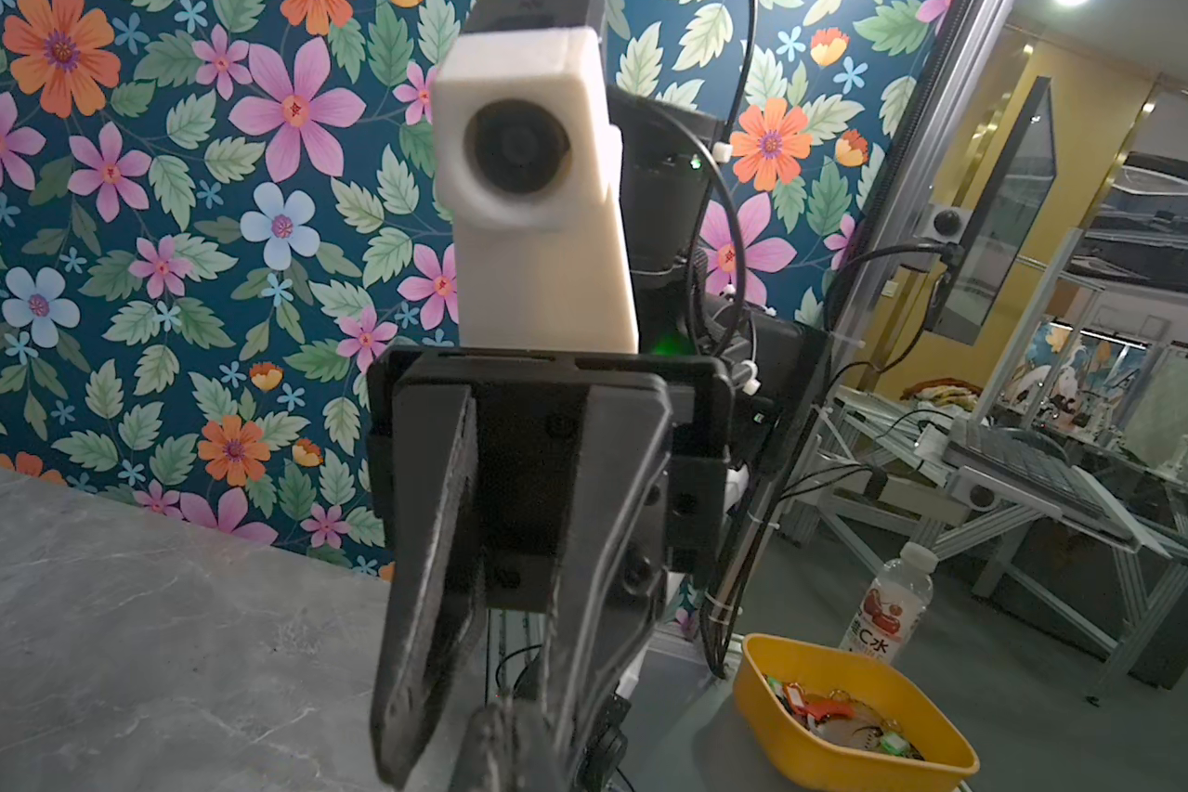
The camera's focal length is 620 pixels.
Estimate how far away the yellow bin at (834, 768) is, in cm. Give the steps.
True span ≈ 25.8 cm
Edge pixels: (735, 700), (973, 749)
Apparent span = sqrt((973 - 735)^2 + (749 - 700)^2) = 243 px
Depth = focal length * true span / apparent span = 620 * 25.8 / 243 = 65.8 cm
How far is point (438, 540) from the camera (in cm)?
13.6
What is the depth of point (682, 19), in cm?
64.6
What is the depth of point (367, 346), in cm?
74.9
